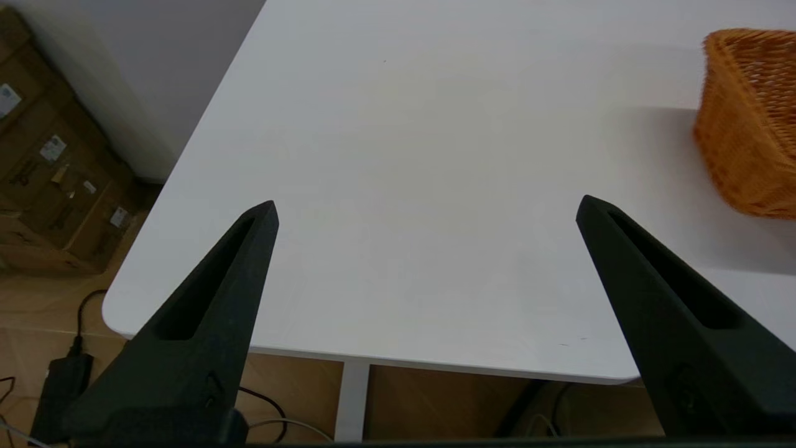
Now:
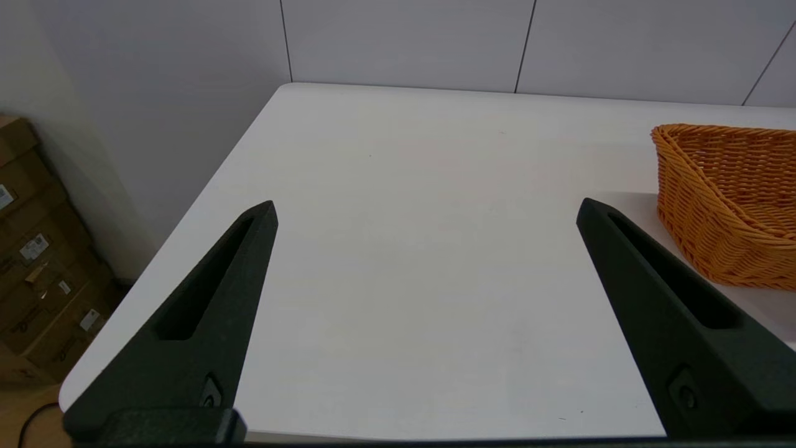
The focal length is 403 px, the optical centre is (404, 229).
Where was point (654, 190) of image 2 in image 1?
[694, 106]
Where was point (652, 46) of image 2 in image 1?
out of view
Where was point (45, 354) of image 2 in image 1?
[84, 249]
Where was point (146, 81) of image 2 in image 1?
out of view
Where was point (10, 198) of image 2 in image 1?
[17, 98]
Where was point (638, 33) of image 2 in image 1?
out of view
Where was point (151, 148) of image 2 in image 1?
[151, 43]
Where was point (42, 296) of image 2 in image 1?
[71, 196]
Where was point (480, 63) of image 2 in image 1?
out of view
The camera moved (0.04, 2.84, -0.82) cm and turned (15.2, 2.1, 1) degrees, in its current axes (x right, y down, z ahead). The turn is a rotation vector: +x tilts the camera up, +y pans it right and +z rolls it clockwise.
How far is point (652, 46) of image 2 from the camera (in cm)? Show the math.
Match in image 1: out of view, so can't triangulate
Estimated depth ~ 66.6 cm
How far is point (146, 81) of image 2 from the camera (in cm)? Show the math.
Match in image 1: out of view, so can't triangulate
Estimated depth ~ 71.6 cm
